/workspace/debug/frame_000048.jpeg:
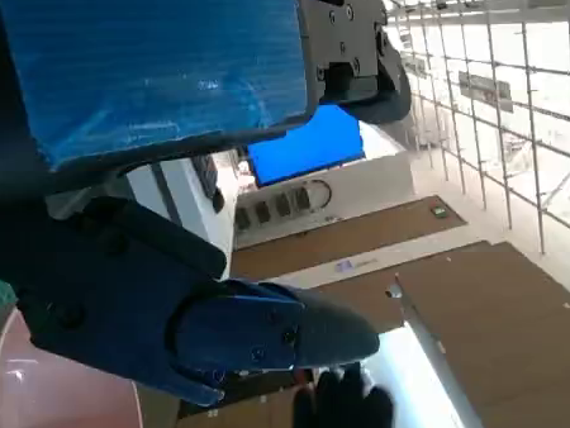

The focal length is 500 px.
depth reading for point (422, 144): 17.0 feet.
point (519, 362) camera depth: 8.1 feet.
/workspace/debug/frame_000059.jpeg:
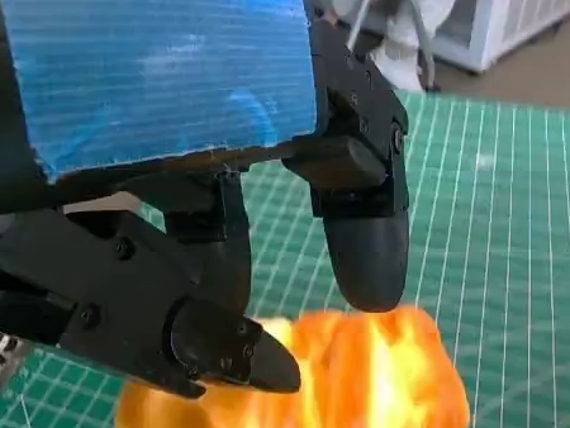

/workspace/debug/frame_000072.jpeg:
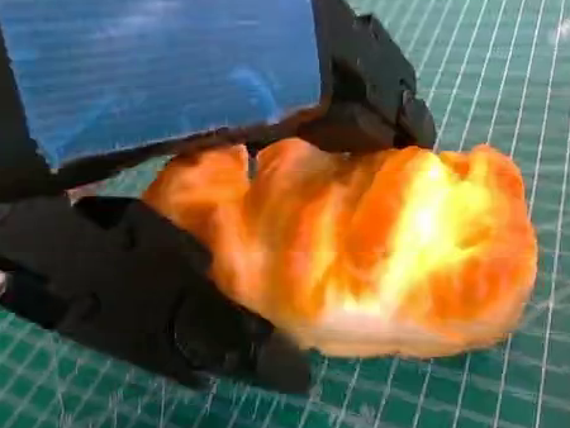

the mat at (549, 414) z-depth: 0.4 feet.
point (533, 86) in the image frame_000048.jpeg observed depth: 11.9 feet.
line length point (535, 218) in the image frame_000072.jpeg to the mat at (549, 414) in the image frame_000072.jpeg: 0.2 feet.
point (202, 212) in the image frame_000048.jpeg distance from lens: 4.0 feet.
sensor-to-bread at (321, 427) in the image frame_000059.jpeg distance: 0.5 feet.
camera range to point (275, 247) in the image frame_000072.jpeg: 0.4 feet.
